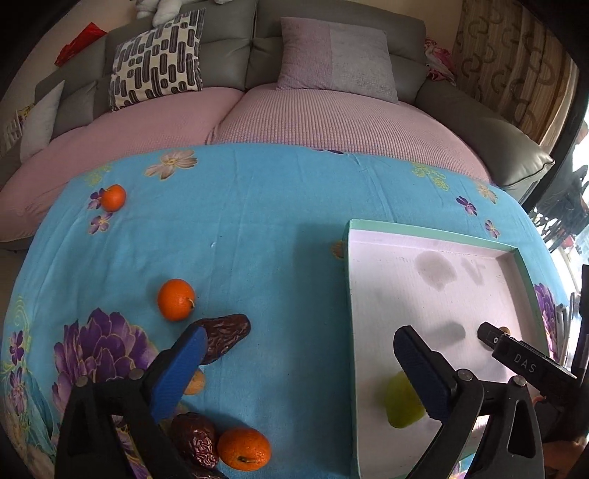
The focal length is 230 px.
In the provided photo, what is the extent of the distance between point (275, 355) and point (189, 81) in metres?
0.843

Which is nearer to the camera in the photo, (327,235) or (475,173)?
(327,235)

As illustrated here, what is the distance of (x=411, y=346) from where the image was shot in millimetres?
90

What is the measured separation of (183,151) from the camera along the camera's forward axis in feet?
1.024

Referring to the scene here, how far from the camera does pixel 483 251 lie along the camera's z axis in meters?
0.239

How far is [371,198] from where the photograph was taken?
284 millimetres

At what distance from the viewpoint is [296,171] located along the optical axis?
0.975 feet

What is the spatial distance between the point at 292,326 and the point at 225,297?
0.065 meters

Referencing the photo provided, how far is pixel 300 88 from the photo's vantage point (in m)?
0.561

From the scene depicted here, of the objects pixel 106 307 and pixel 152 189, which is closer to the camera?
pixel 106 307

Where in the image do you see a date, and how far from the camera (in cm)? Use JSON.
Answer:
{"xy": [225, 337], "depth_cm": 15.4}

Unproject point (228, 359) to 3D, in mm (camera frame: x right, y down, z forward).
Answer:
(-55, 79, 162)

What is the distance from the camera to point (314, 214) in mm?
256

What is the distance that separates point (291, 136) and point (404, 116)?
0.385 m

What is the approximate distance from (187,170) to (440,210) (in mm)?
382

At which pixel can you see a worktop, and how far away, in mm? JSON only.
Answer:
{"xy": [258, 228], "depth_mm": 237}

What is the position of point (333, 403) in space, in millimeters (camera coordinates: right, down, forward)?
(27, 112, 149)

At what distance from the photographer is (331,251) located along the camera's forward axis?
230 mm

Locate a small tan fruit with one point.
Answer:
[194, 383]

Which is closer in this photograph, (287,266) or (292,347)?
(292,347)
